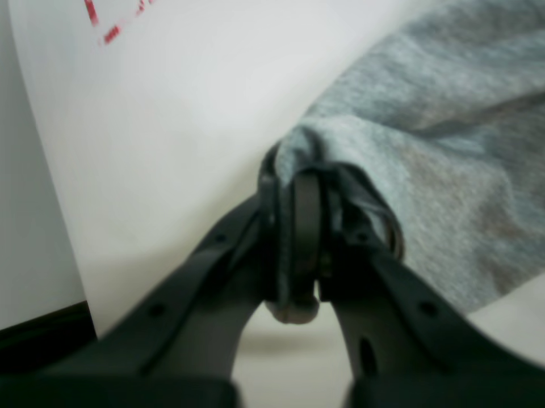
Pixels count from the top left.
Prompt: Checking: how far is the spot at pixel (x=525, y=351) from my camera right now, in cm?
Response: Approximately 14.4cm.

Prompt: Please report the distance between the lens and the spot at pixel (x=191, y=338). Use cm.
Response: I'd say 6.4cm.

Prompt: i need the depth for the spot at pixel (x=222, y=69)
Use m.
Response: Estimated at 0.237m.

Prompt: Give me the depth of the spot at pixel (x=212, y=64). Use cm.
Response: 24.2cm.

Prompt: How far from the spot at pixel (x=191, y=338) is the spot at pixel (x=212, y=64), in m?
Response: Around 0.226m.

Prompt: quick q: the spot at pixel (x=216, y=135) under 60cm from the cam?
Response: Yep

